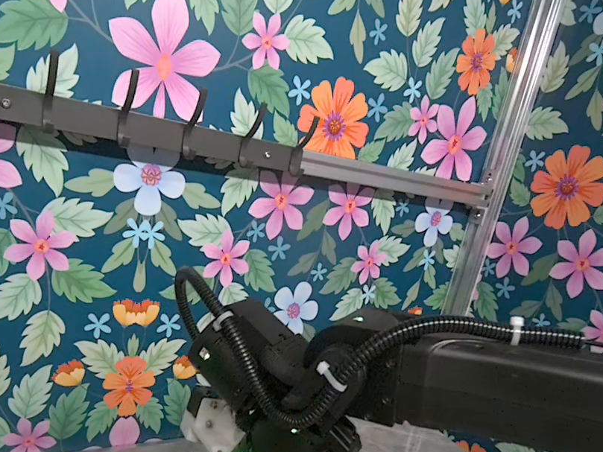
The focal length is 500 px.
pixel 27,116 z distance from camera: 0.497 meters
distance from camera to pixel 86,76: 0.547 meters
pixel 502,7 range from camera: 0.826 meters
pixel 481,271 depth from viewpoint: 0.907 meters
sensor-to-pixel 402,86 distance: 0.764 meters
